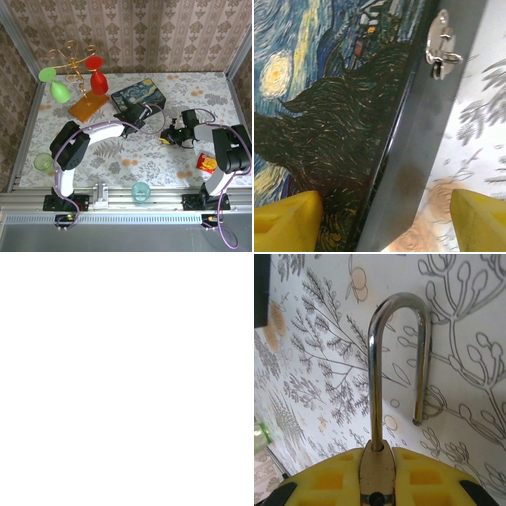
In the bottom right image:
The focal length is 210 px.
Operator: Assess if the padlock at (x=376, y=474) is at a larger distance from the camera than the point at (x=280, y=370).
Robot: No
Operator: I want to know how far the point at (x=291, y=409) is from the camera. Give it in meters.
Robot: 0.250 m, roughly.
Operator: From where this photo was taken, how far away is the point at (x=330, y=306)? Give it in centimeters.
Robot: The depth is 10.9 cm.
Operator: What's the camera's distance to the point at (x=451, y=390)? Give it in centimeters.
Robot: That's 7.2 cm.
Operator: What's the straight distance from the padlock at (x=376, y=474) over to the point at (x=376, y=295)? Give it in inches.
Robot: Around 2.7 in, point to point.
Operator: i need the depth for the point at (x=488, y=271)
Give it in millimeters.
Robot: Approximately 52 mm.
